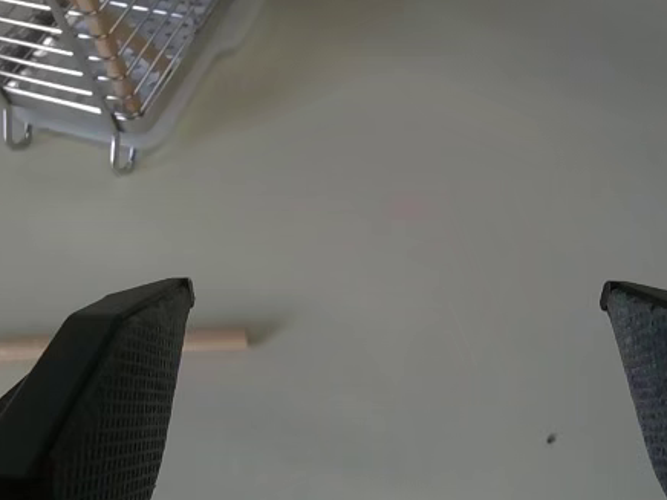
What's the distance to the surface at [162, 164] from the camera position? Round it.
28 centimetres
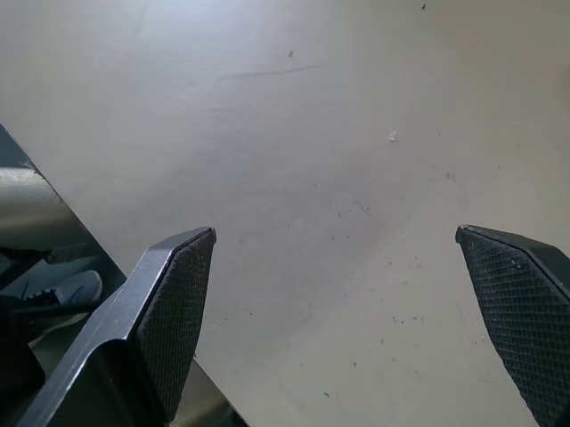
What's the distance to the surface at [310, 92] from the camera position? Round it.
19 centimetres
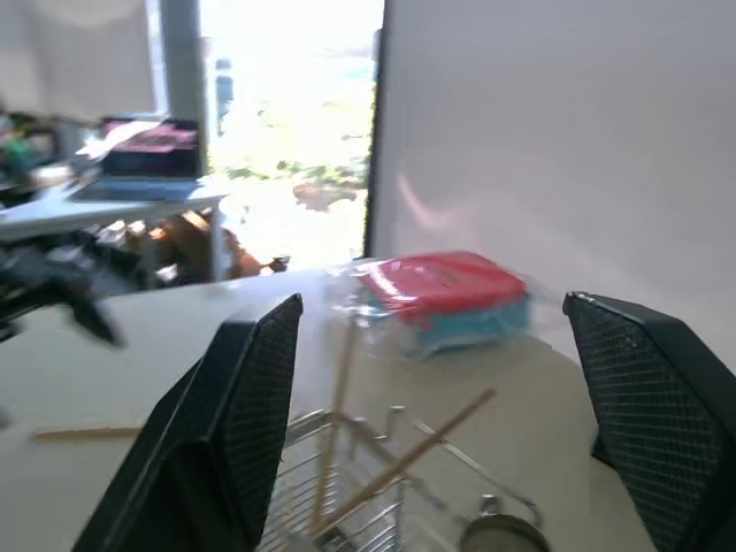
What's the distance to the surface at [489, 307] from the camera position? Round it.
70 centimetres
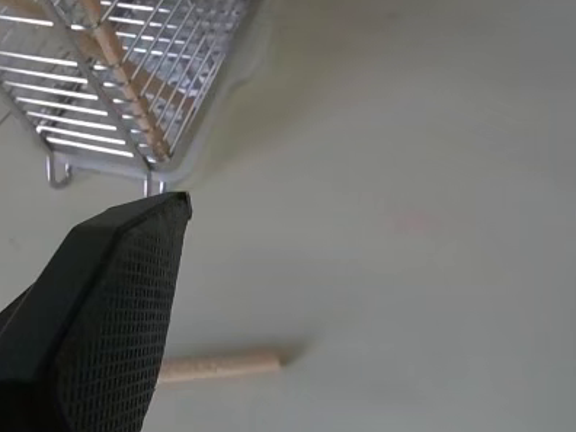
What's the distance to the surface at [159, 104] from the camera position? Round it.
30 centimetres
